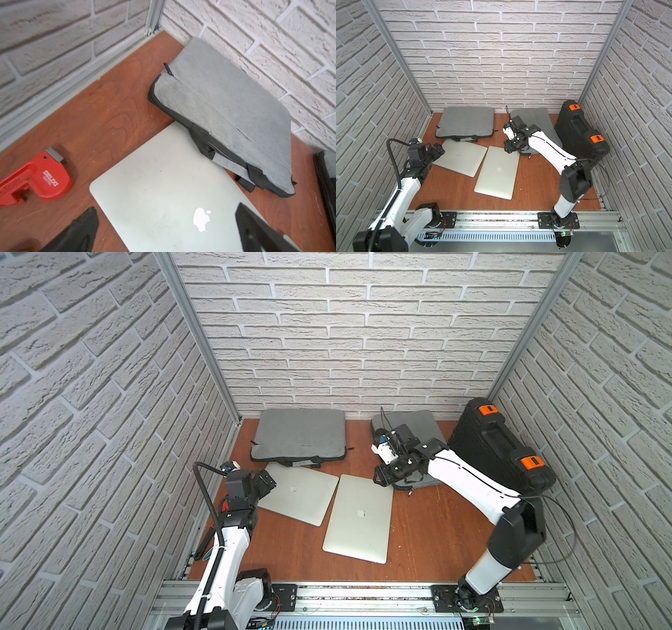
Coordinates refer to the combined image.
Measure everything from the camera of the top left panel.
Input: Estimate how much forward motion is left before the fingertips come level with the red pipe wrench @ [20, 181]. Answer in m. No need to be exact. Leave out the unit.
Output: 0.07
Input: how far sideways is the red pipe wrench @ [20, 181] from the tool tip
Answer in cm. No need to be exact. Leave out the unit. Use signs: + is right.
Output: -19
